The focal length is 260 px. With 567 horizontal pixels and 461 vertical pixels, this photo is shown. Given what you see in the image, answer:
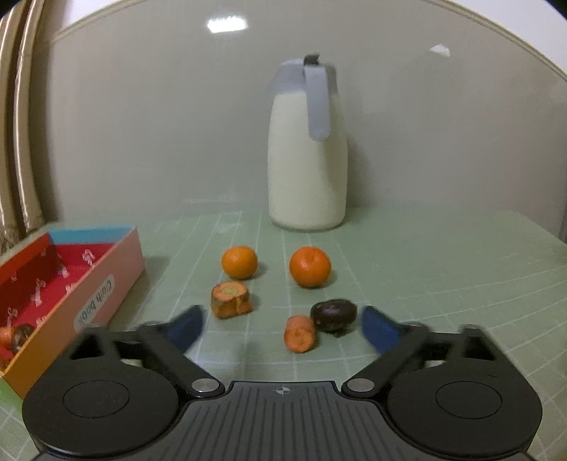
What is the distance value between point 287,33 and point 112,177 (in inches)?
18.94

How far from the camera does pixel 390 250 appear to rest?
33.3cm

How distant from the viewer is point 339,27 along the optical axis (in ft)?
1.258

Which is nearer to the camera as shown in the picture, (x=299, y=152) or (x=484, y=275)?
(x=484, y=275)

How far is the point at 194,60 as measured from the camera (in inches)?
16.14

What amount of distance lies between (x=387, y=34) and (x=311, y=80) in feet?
1.010

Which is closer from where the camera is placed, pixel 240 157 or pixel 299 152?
pixel 299 152

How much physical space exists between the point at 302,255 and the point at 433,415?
0.215 metres

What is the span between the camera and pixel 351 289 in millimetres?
258

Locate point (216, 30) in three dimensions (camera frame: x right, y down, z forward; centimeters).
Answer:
(-13.0, -42.3, 38.6)

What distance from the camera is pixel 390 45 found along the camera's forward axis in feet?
1.291

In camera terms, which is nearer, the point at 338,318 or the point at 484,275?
the point at 338,318

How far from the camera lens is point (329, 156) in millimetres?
349

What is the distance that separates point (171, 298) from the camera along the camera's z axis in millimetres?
246

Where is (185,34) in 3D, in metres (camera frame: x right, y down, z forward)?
(-0.196, -0.426, 0.384)

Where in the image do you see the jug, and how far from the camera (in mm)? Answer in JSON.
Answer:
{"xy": [307, 170], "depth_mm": 356}

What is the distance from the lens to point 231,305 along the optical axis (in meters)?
0.213

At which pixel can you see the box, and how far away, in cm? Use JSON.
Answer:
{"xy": [117, 273], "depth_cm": 22.4}

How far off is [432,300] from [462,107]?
1.614ft
